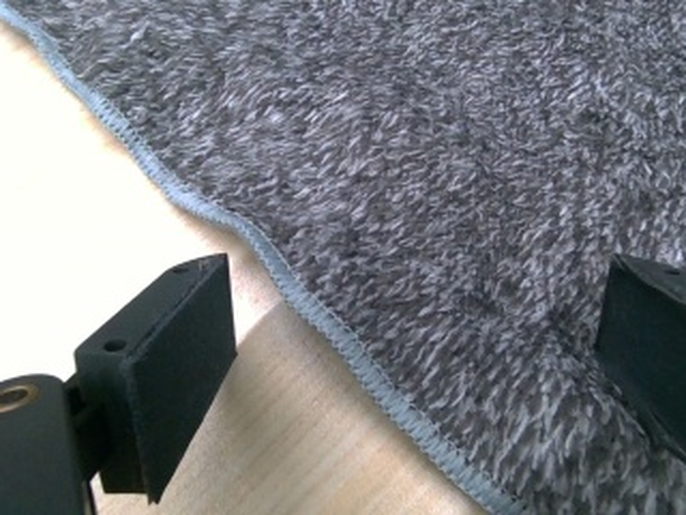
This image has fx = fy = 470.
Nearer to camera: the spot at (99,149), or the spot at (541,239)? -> the spot at (541,239)
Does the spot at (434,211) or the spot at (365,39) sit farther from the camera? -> the spot at (365,39)
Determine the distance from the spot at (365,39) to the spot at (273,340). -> roughly 9.5 cm
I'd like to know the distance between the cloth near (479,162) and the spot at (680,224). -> roughly 4.5 cm
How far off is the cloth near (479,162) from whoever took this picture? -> roughly 10.8 cm
